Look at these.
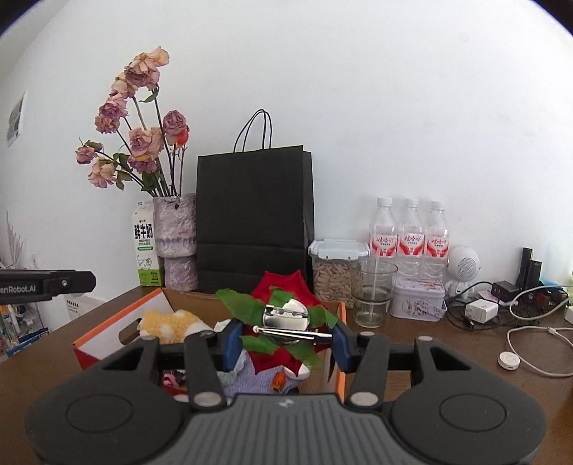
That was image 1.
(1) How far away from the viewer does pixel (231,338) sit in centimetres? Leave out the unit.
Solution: 10.7
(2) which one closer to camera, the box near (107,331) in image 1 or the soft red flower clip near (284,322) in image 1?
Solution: soft red flower clip
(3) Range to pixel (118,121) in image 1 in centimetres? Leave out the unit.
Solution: 51.2
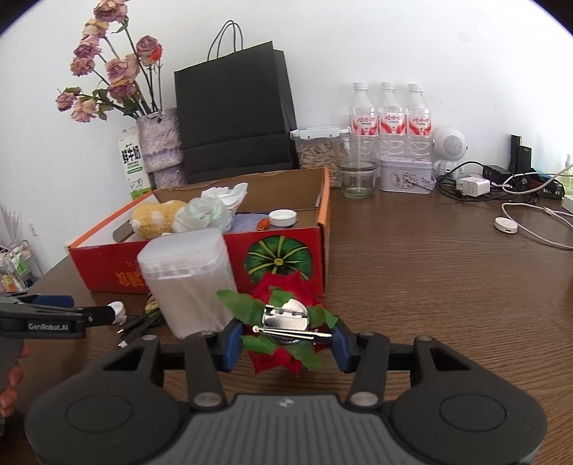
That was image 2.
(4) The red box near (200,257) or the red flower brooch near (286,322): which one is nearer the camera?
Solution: red flower brooch
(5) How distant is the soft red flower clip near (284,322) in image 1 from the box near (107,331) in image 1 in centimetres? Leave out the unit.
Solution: 32.6
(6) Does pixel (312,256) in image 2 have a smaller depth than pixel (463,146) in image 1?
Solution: yes
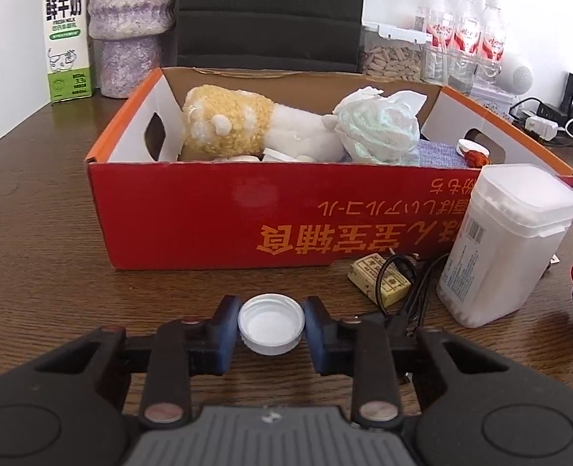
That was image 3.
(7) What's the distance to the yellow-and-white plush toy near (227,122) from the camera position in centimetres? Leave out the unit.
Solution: 24.7
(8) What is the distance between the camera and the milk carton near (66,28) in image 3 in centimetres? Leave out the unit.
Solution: 41.5
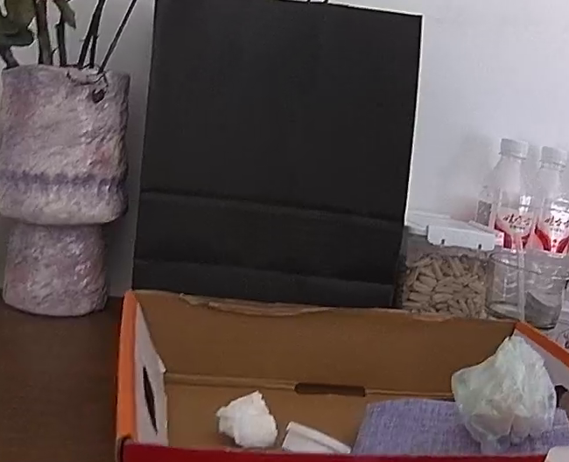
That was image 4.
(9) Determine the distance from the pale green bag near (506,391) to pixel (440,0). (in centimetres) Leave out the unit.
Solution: 52.2
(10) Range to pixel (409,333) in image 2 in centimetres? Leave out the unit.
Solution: 18.9
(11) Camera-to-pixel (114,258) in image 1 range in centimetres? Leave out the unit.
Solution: 83.8
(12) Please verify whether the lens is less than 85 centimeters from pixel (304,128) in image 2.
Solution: yes
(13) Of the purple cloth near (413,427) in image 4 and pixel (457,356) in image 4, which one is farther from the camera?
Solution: pixel (457,356) in image 4
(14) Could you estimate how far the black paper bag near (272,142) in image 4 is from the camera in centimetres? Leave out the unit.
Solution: 61.4
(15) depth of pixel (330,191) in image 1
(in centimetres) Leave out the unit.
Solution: 59.8
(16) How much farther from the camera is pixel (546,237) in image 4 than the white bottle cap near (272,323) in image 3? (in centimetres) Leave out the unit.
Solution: 59.6
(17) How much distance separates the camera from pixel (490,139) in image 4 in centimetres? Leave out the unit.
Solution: 76.2
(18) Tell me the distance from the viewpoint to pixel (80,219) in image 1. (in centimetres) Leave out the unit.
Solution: 85.9
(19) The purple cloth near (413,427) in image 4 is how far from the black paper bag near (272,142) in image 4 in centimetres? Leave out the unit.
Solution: 30.9
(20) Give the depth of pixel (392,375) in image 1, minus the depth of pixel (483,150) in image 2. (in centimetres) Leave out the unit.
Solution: -17.1
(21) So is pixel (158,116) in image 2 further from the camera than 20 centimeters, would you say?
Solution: yes
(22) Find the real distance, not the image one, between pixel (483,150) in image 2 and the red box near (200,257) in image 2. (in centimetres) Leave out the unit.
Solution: 69.3
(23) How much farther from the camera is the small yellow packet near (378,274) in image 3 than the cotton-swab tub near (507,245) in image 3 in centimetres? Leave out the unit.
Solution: 4.7
